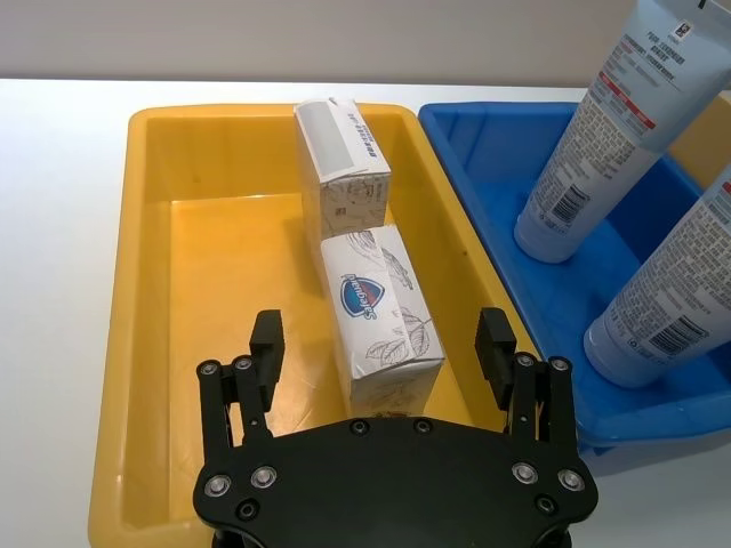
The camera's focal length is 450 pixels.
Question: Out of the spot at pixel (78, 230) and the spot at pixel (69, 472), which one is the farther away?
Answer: Between the spot at pixel (78, 230) and the spot at pixel (69, 472), the more distant from the lens is the spot at pixel (78, 230).

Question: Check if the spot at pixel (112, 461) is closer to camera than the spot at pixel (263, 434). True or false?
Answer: False.

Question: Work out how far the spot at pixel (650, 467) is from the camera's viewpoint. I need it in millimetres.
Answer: The spot at pixel (650, 467) is at a depth of 259 millimetres.

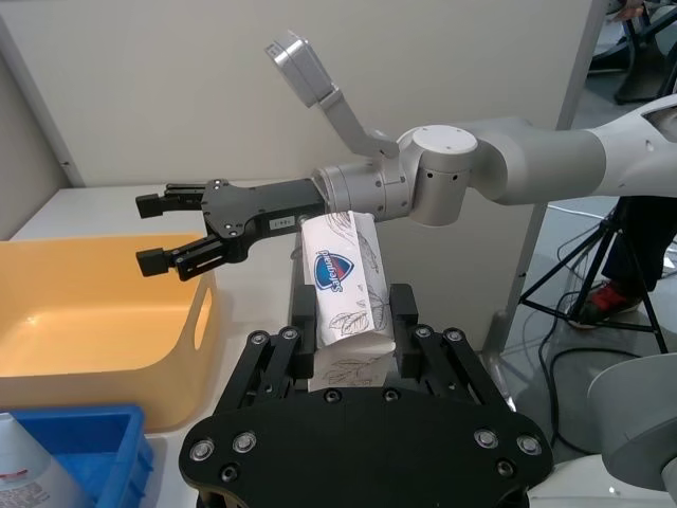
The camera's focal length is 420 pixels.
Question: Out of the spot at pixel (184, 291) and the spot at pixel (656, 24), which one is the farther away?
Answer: Between the spot at pixel (184, 291) and the spot at pixel (656, 24), the more distant from the lens is the spot at pixel (656, 24).

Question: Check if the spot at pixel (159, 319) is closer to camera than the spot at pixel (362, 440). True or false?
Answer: False.

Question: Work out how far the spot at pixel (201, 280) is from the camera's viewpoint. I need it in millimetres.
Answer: The spot at pixel (201, 280) is at a depth of 449 millimetres.

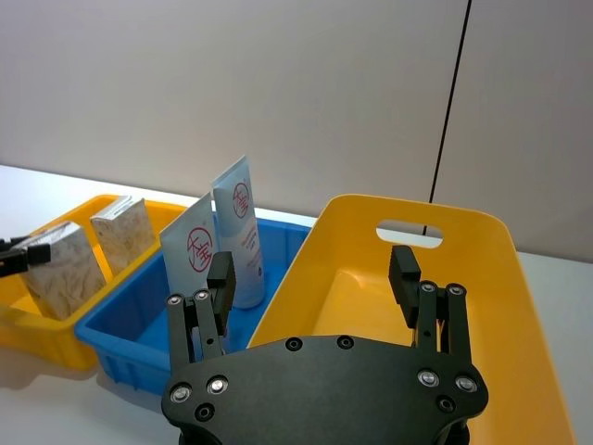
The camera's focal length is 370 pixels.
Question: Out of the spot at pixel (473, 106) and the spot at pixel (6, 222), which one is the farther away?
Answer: Between the spot at pixel (473, 106) and the spot at pixel (6, 222), the more distant from the lens is the spot at pixel (6, 222).

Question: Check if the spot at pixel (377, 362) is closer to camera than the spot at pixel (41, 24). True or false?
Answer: True.

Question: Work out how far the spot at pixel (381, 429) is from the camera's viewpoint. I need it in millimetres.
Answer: The spot at pixel (381, 429) is at a depth of 98 millimetres.

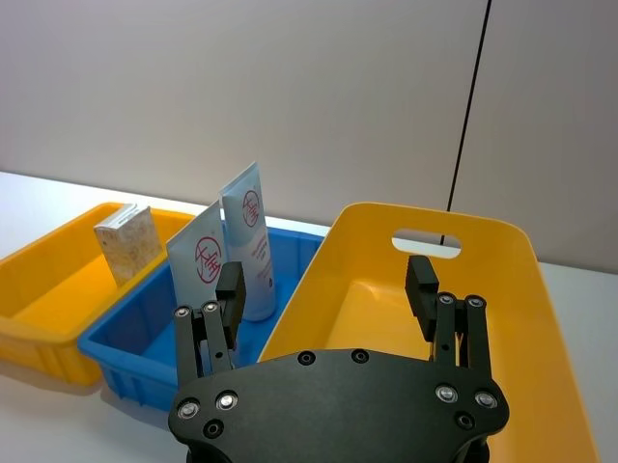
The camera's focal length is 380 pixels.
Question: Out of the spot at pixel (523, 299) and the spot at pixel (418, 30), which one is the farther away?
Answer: Between the spot at pixel (523, 299) and the spot at pixel (418, 30), the more distant from the lens is the spot at pixel (418, 30).

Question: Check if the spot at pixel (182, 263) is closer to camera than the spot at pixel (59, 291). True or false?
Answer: True.

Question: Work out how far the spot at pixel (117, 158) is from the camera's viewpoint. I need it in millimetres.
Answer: The spot at pixel (117, 158) is at a depth of 700 millimetres.

